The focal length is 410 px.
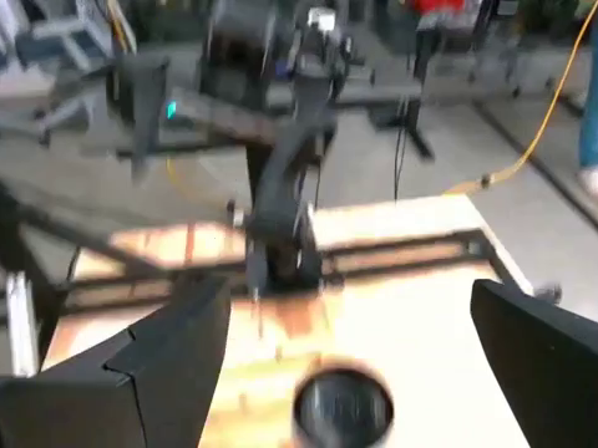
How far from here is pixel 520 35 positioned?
2.005 m

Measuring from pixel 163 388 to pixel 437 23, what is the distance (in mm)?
2407

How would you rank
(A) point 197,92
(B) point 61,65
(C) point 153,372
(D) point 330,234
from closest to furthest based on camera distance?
(C) point 153,372
(A) point 197,92
(D) point 330,234
(B) point 61,65

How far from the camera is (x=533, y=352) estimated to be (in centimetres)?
7.8

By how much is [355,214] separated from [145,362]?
769 mm

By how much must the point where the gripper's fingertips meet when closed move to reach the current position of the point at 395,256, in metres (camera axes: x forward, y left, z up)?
(0.612, -0.159, -0.041)

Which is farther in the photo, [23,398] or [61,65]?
[61,65]

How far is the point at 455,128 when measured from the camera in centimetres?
275.2

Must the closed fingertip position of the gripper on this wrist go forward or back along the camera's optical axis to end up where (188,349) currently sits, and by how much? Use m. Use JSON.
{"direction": "back", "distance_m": 0.029}

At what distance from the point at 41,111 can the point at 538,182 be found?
10.688 feet

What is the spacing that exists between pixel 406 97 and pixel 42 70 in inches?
93.71

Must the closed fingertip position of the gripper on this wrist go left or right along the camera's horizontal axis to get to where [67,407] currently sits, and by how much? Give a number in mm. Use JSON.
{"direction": "left", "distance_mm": 43}

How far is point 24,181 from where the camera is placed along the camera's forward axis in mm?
2341

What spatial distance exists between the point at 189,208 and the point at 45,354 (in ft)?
5.138

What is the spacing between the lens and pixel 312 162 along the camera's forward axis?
13.89 inches

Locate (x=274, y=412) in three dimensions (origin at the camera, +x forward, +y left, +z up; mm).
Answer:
(527, 31, -246)

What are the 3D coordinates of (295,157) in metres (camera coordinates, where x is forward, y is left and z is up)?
(0.328, 0.002, 0.054)

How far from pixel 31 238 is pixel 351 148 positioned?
2162 mm

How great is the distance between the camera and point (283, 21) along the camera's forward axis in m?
0.308

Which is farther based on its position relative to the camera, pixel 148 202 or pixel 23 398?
pixel 148 202

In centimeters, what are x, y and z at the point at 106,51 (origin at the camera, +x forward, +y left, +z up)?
(241.2, 112.2, 101.2)

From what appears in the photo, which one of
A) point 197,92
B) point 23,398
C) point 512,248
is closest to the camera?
point 23,398

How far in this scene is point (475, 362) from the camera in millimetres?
571

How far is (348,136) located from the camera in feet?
8.739

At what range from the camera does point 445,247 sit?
2.405 feet

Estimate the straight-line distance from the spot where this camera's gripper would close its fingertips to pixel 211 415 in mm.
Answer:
495

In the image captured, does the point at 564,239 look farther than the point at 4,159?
No
